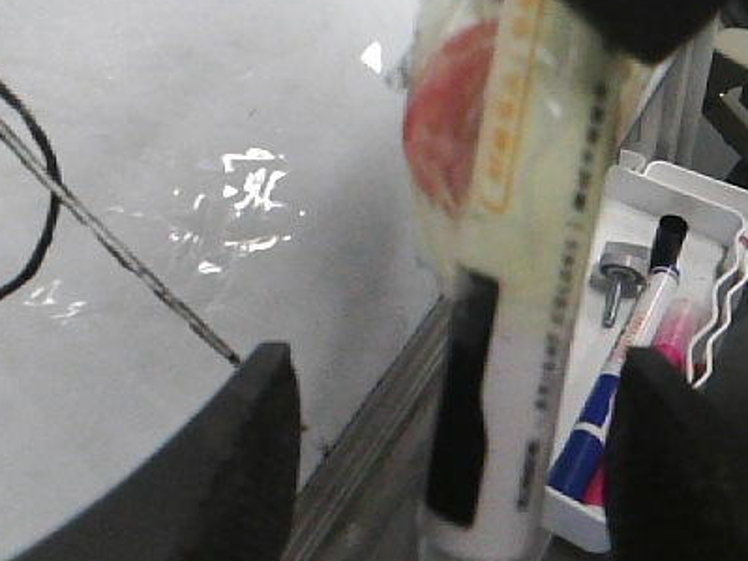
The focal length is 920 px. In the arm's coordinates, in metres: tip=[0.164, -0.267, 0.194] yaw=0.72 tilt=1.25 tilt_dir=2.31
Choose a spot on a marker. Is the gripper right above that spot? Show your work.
Marker: pixel (576, 466)
Spot straight below the gripper: (451, 409)
Error right in the image ~ 0.045 m
Error up in the image ~ 0.153 m (measured in the arm's xy plane; from this camera angle, the point appears below the landing spot)
Image right, in the arm's axes = (cos(yaw), sin(yaw)) = (cos(0.72), sin(0.72)) = (0.752, 0.659)
Image up, in the arm's axes = (-sin(yaw), cos(yaw)) = (-0.659, 0.752)
Move = error right * image right + error up * image up = 0.045 * (0.752, 0.659) + 0.153 * (-0.659, 0.752) = (-0.067, 0.145) m
Goal = tip + move = (0.164, -0.267) + (-0.067, 0.145) = (0.097, -0.122) m
Distance to move = sqrt((-0.067)**2 + 0.145**2) = 0.160 m
Lined up (within 0.02 m)? 0.160 >= 0.02, so no
